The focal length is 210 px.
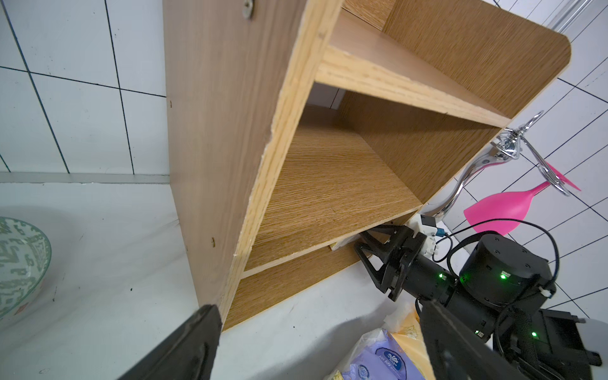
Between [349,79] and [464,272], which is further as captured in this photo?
[464,272]

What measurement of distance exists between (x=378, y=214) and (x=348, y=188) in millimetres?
51

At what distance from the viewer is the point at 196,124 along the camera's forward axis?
0.18 metres

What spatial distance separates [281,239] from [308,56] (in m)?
0.15

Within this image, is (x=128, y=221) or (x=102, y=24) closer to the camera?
(x=102, y=24)

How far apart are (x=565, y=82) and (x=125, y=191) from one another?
975mm

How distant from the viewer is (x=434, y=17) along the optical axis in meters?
0.31

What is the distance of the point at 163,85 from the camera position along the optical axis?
0.31 metres

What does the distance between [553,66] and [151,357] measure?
386mm

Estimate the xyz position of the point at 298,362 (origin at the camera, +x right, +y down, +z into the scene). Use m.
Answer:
(-0.021, 0.214, 0.285)

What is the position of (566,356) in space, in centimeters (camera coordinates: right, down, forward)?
(22.3, 13.7, 18.7)

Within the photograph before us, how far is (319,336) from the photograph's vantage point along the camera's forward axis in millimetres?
315

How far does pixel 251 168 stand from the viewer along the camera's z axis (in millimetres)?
100

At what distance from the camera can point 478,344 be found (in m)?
0.07

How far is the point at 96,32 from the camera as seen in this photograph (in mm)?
246

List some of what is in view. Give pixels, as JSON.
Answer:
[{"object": "patterned bowl", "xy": [19, 263]}]

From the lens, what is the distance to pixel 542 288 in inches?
7.77

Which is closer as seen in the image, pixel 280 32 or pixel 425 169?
pixel 280 32
